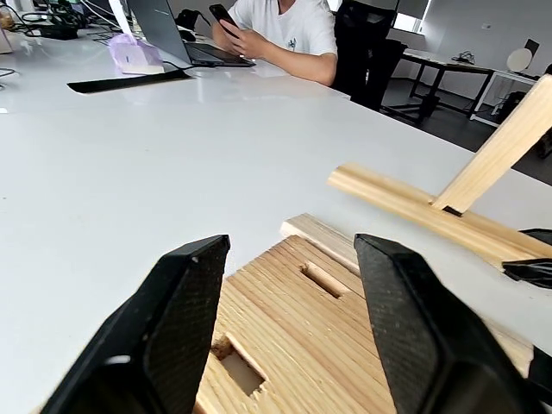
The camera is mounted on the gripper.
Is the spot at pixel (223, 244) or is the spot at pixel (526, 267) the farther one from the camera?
The spot at pixel (526, 267) is further away.

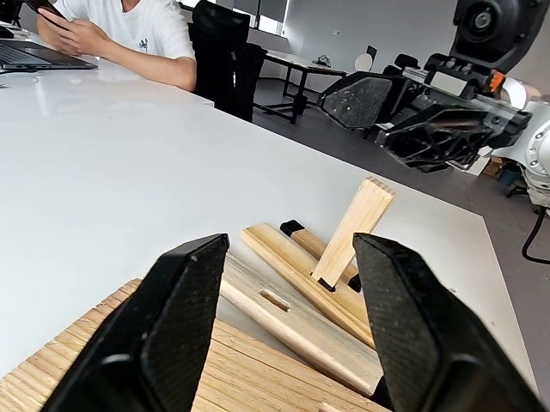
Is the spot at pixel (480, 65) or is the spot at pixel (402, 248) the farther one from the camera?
The spot at pixel (480, 65) is further away.

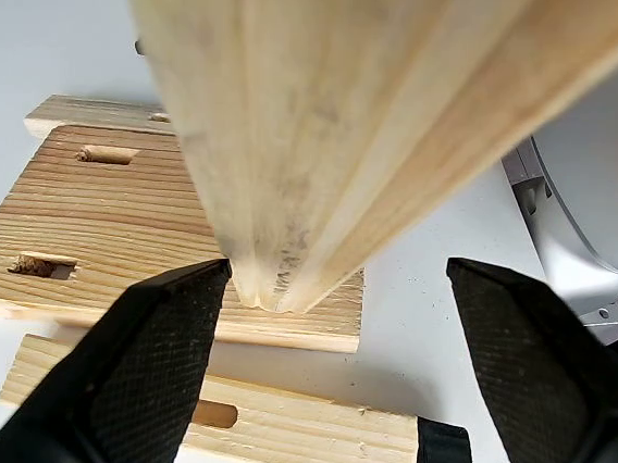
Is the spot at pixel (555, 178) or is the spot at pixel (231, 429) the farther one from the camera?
The spot at pixel (555, 178) is further away.

